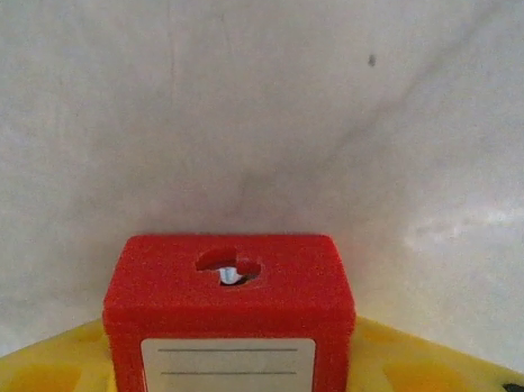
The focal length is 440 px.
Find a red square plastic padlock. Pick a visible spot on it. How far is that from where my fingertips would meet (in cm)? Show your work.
Where the fingertips would meet: pixel (231, 340), depth ≈ 9.3 cm
Red square plastic padlock: pixel (229, 328), depth ≈ 6.6 cm
Ahead = object depth − fingertip depth = 6.6 − 9.3 = -2.7 cm
Right of the fingertips ≈ 0.0 cm
Down from the fingertips ≈ -1.2 cm
Straight-line distance = √(ahead² + right² + down²) = √((-2.7)² + 0.0² + (-1.2)²) = 3.0 cm
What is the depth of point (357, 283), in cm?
8.8
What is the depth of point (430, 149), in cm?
7.6
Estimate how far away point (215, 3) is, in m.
0.07
